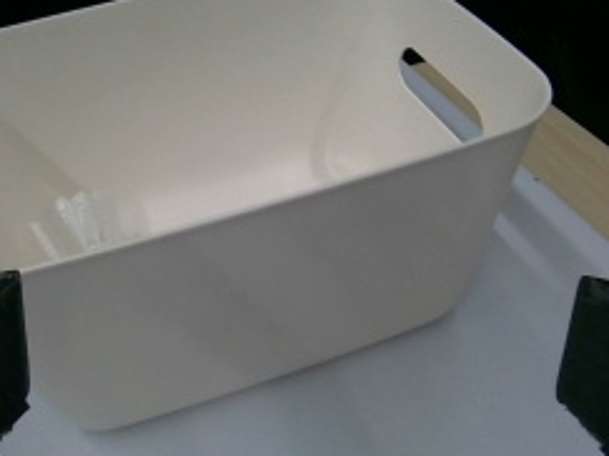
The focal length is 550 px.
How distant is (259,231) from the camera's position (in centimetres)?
19.7

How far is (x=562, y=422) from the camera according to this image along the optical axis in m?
0.291

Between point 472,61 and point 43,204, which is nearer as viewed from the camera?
point 472,61

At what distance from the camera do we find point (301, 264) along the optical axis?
22.3 centimetres

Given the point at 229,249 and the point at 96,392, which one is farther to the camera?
the point at 96,392

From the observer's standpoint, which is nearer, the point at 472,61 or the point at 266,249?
the point at 266,249

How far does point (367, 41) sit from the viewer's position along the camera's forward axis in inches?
14.18

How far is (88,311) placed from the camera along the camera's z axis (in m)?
0.192

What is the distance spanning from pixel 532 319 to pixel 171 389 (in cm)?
21.2

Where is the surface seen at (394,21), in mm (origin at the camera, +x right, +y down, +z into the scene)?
(53, -124, 341)

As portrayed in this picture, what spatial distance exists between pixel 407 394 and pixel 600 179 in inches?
9.93

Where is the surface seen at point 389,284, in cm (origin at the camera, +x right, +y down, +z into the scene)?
(3.9, 2.7, 26.5)

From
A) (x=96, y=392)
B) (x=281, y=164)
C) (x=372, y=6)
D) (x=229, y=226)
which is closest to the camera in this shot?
(x=229, y=226)

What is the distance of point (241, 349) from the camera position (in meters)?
0.255

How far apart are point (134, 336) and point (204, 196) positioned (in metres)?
0.185

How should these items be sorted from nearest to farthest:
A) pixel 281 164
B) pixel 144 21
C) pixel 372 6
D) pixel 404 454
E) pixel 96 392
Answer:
pixel 96 392 < pixel 404 454 < pixel 144 21 < pixel 372 6 < pixel 281 164

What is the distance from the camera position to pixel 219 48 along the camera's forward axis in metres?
0.340

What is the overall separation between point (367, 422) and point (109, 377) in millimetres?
137

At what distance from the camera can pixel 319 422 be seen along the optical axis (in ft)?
0.942

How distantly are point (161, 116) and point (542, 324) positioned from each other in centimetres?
26.4

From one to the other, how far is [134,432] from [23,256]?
0.110 meters

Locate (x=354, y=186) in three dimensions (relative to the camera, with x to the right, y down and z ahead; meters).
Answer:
(0.017, -0.015, 0.201)

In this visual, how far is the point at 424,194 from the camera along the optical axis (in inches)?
8.77
